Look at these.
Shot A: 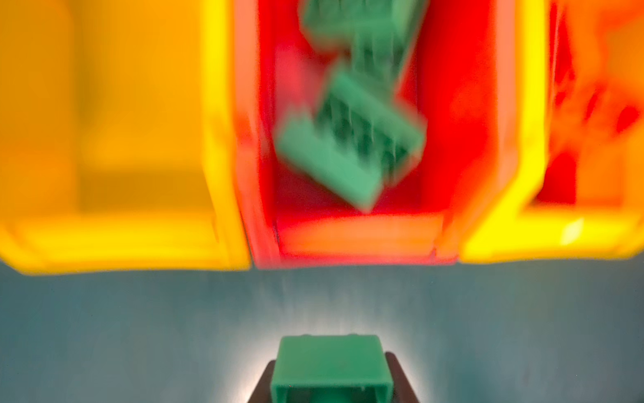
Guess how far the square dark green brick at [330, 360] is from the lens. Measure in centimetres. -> 7.3
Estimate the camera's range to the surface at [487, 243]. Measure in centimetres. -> 15.2
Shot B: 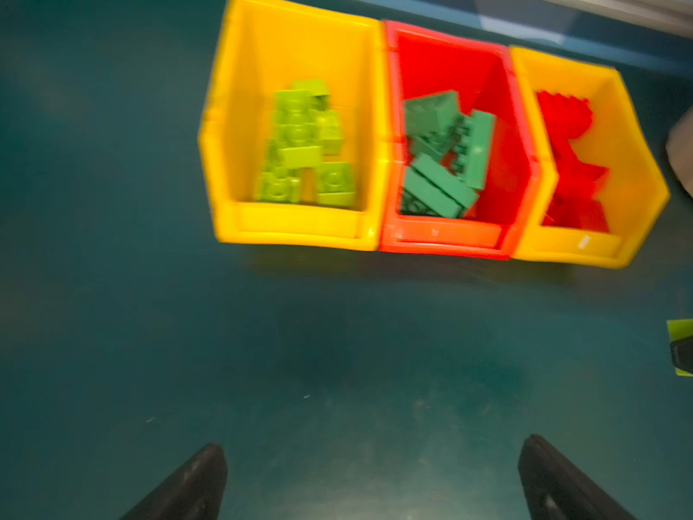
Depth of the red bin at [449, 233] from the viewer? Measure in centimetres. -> 23.4
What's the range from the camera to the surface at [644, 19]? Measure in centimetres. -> 37.7
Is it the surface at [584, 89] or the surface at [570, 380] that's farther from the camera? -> surface at [584, 89]
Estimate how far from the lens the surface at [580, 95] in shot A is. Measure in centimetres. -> 15.8
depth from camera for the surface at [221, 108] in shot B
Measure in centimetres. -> 20.0
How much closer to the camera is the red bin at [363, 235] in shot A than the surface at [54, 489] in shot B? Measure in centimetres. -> 3.6
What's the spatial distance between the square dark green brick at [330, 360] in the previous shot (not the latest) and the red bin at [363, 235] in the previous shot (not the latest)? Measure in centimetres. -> 8.2
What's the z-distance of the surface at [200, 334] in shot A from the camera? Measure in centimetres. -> 18.5
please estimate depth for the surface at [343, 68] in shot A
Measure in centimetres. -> 15.5
